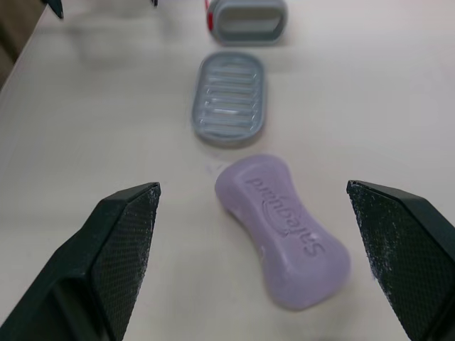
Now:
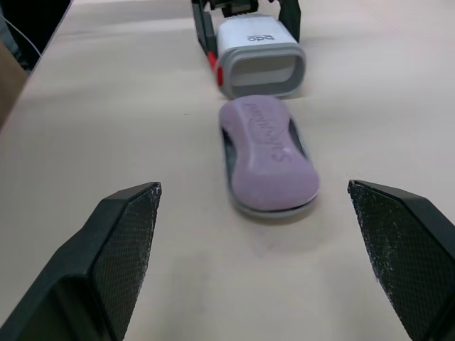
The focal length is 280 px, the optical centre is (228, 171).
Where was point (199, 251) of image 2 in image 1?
[167, 166]
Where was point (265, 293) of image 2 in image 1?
[210, 200]
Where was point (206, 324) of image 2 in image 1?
[161, 213]
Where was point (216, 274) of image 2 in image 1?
[177, 183]
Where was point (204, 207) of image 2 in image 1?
[179, 135]
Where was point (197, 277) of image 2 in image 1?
[162, 183]
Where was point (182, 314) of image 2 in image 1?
hidden
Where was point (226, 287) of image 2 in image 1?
[182, 192]
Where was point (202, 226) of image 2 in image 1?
[175, 149]
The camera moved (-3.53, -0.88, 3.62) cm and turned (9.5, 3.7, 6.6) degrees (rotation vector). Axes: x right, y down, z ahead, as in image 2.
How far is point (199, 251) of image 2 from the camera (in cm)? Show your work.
Match in image 1: (167, 166)
Lens distortion: small
With the camera's turn undone = (167, 166) rotated by (-9.5, -3.7, -6.6) degrees = (149, 221)
Shift in x = 149 - 199 = -50 px
Pixels from centre = 149 - 228 = -79 px
Depth = (focal length * move right - pixels from centre * move ahead) / shift = (280 * (-3.53) - (-79) * 3.62) / (-50) = (-988.4 - (-285.98)) / (-50) = -702.42 / (-50) = 14.0 cm
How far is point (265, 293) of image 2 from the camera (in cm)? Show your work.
Match in image 1: (210, 200)
Lens distortion: small
With the camera's turn undone = (210, 200) rotated by (-9.5, -3.7, -6.6) degrees = (197, 251)
Shift in x = 197 - 265 = -68 px
Pixels from centre = 197 - 228 = -31 px
Depth = (focal length * move right - pixels from centre * move ahead) / shift = (280 * (-3.53) - (-31) * 3.62) / (-68) = (-988.4 - (-112.22)) / (-68) = -876.18 / (-68) = 12.9 cm
